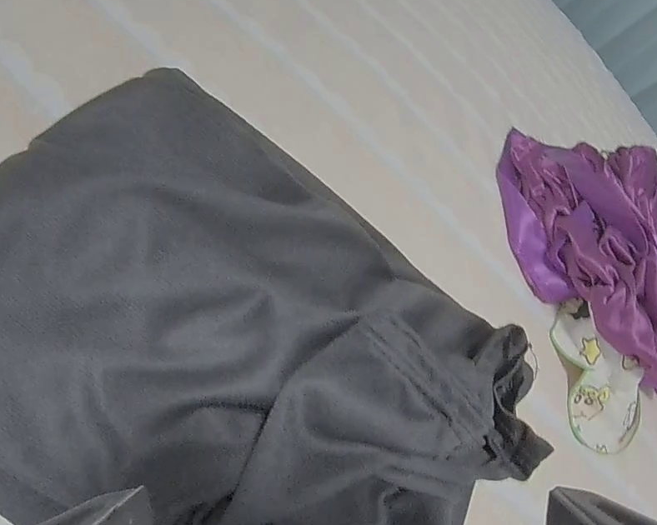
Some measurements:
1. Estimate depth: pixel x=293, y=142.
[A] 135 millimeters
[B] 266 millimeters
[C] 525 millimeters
B
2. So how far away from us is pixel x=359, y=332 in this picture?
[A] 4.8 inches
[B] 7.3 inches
B
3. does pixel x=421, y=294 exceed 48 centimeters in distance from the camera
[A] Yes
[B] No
B
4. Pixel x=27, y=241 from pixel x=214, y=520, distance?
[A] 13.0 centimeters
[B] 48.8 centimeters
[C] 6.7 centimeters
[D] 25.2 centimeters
A
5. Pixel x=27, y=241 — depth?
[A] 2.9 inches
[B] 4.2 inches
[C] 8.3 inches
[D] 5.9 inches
D
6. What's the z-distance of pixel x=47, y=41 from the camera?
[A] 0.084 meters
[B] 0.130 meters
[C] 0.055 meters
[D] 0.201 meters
D
